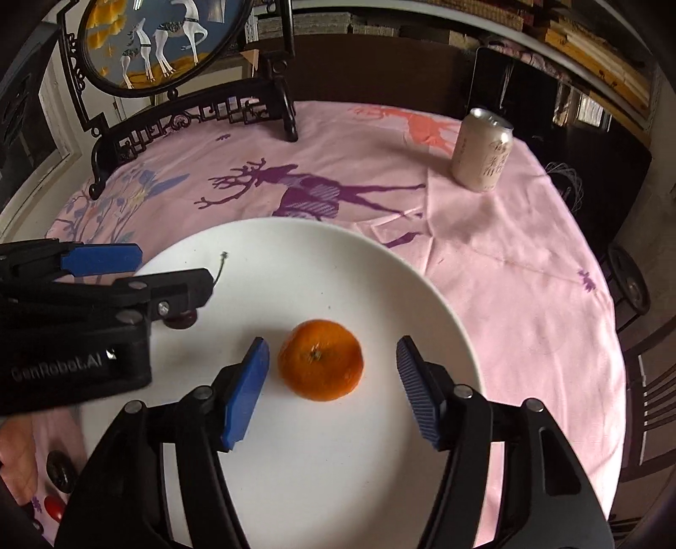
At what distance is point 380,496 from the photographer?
0.338 ft

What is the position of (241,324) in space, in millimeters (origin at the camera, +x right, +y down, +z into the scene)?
(-62, 33, 165)

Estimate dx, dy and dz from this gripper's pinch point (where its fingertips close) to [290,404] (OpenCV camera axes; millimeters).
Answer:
(-27, 39, 8)

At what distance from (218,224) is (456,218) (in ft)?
0.748

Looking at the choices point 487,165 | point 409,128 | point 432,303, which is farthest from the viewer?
point 409,128

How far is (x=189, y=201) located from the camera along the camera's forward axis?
0.812 ft

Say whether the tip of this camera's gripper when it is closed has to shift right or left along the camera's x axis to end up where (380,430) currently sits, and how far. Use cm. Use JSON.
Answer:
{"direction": "right", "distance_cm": 2.5}

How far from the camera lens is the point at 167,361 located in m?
0.147

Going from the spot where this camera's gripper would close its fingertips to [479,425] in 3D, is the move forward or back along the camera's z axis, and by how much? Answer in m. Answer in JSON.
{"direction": "back", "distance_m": 0.074}

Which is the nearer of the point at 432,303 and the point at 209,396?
the point at 209,396

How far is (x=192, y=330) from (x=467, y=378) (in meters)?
0.177

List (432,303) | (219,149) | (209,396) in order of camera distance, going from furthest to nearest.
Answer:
(219,149), (432,303), (209,396)

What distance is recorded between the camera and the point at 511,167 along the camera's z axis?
1.000 feet

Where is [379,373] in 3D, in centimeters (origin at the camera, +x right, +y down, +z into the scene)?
(2.7, 5.8, 14.6)

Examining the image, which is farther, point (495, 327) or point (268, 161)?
point (268, 161)

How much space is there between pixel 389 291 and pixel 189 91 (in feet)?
4.366

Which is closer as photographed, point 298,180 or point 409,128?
point 298,180

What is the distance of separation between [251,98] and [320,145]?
170 millimetres

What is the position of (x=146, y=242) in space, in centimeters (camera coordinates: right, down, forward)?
(-19.3, -3.4, 21.6)

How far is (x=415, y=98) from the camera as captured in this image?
2.506 ft

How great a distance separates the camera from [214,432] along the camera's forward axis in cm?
6.2

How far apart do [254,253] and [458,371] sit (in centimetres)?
15.4

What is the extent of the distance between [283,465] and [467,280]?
7.22 inches

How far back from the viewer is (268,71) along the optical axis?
0.294 m

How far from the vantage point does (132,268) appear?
135 mm

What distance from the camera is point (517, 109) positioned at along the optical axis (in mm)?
601

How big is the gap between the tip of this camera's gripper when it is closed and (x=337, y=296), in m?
0.050
